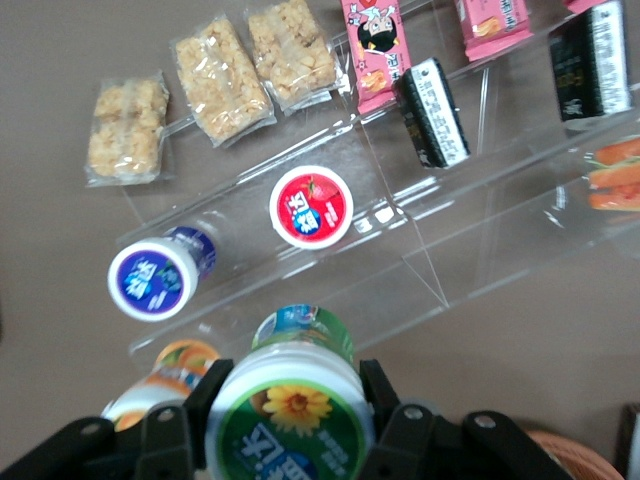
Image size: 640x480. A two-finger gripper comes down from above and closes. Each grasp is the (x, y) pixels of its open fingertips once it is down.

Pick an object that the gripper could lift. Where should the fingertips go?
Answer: [[259, 195], [363, 214]]

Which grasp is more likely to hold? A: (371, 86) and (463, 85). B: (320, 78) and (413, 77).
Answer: A

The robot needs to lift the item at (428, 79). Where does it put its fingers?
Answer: [[396, 134], [457, 106]]

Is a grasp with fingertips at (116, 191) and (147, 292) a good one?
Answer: No

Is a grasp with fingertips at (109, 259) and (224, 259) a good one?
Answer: Yes

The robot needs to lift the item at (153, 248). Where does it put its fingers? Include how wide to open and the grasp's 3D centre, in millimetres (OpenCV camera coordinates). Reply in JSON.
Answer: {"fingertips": [[135, 228], [197, 310]], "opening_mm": 76, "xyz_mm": [-117, 22, 287]}

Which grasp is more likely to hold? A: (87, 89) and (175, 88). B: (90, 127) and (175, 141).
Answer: B

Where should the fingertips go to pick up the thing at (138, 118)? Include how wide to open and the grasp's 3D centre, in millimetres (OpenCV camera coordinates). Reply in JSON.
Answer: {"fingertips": [[90, 126], [175, 145]], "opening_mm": 86, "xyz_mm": [-191, -105, 382]}

